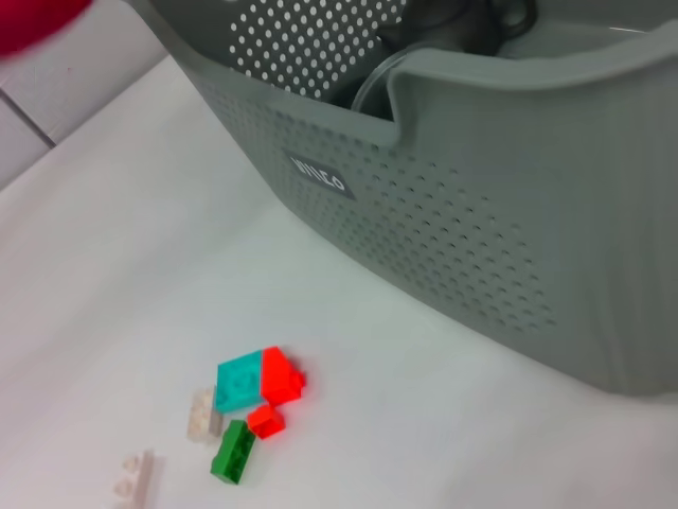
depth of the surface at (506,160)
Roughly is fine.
192 mm
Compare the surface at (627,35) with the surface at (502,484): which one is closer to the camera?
the surface at (502,484)
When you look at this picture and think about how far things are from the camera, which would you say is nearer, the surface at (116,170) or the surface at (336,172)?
the surface at (336,172)
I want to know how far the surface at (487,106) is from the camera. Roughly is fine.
176 mm
